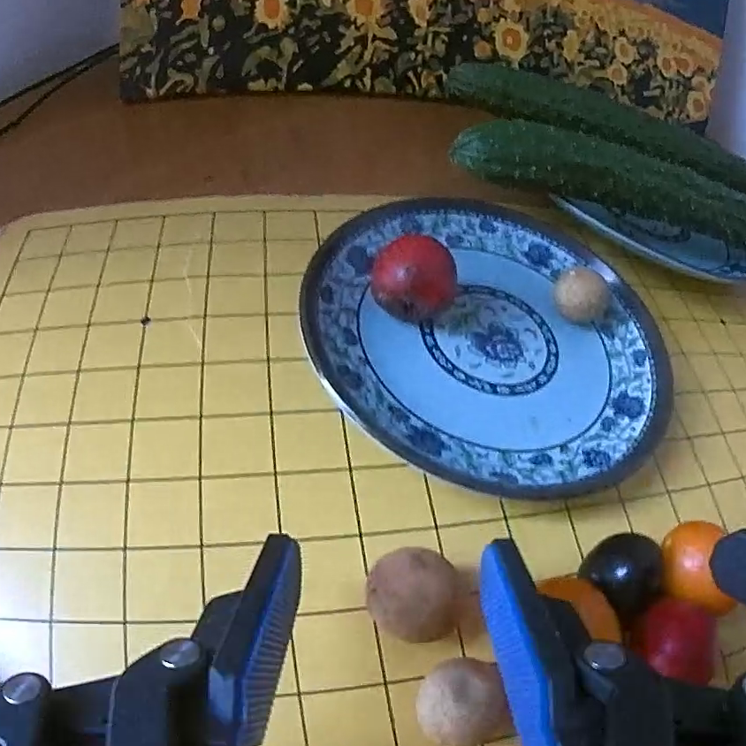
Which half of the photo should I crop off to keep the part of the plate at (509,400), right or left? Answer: left
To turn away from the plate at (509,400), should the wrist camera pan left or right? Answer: left
